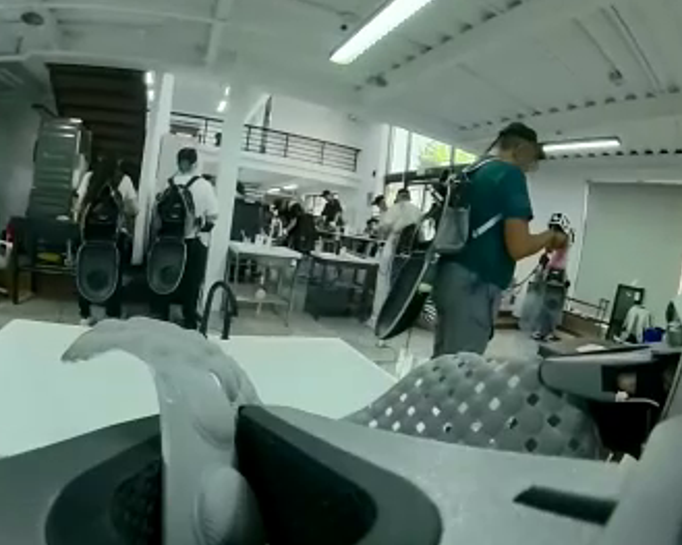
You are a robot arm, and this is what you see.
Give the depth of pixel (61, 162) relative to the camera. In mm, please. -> Roughly 2267 millimeters.
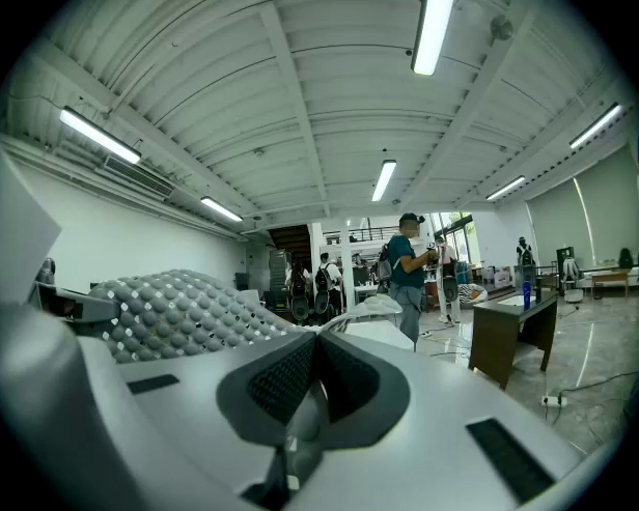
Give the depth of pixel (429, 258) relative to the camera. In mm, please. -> Roughly 1246 millimeters.
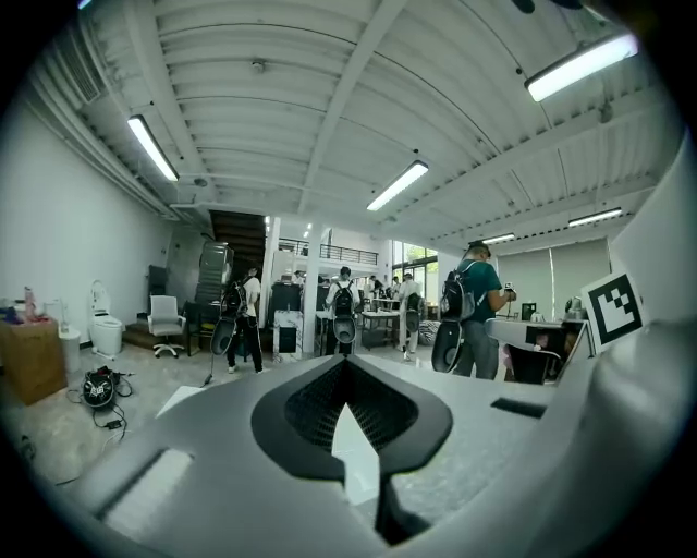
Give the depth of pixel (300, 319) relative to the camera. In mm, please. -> Roughly 2513 millimeters.
